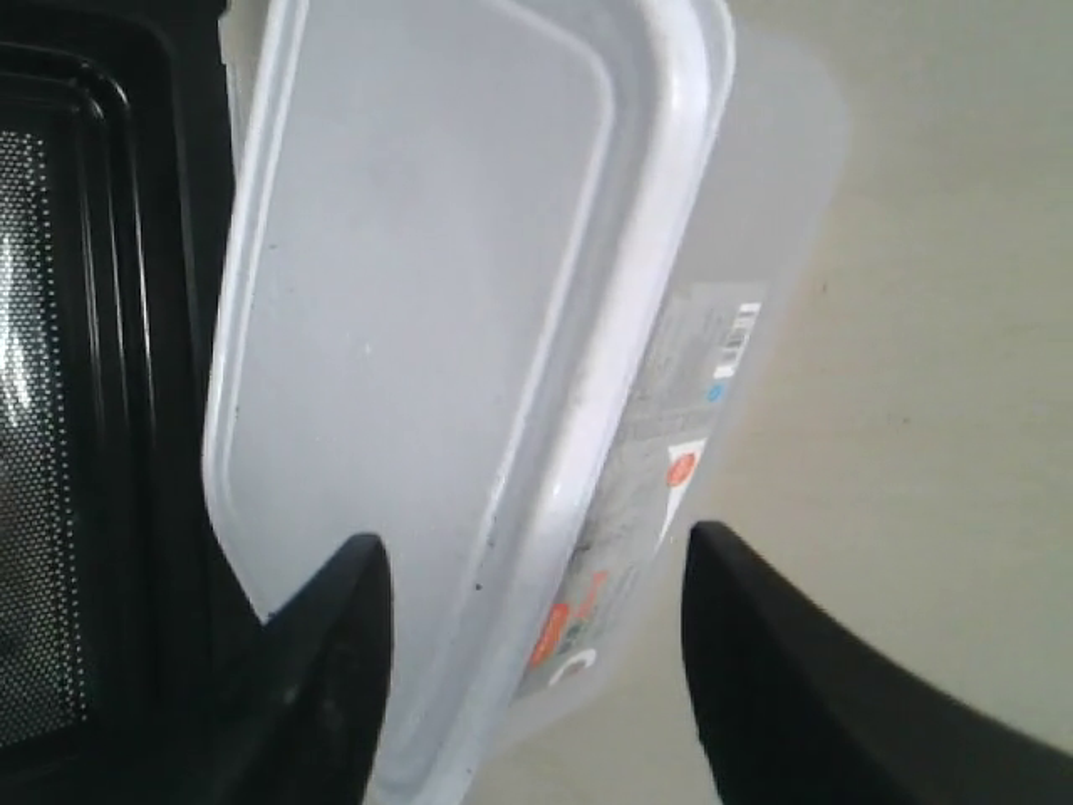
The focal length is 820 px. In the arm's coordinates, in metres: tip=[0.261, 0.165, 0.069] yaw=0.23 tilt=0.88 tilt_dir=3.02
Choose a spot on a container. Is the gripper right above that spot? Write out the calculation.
Container: at (453, 364)
Going straight down, the gripper lands at: (795, 508)
Error right in the image ≈ -0.048 m
Error up in the image ≈ 0.028 m
Image right, in the arm's axes = (cos(yaw), sin(yaw)) = (cos(0.23), sin(0.23)) = (0.974, 0.228)
Image up, in the arm's axes = (-sin(yaw), cos(yaw)) = (-0.228, 0.974)
Move = error right · image right + error up · image up = -0.048 · (0.974, 0.228) + 0.028 · (-0.228, 0.974) = (-0.053, 0.016) m
New position = tip + move = (0.261, 0.165) + (-0.053, 0.016) = (0.208, 0.181) m
Distance to move = √((-0.053)² + 0.016²) = 0.055 m
Lined up (within 0.02 m)? 0.055 ≥ 0.02, so no
